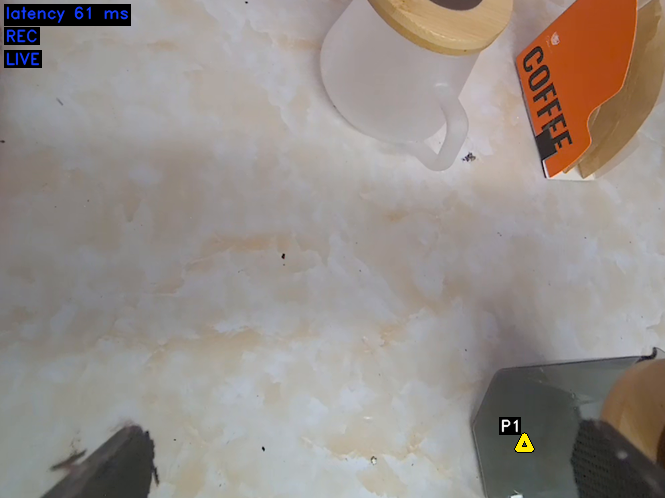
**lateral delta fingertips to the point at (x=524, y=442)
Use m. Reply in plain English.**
About 0.087 m right, I think.

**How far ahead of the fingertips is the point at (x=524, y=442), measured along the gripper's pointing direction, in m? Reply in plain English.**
Roughly 0.094 m.

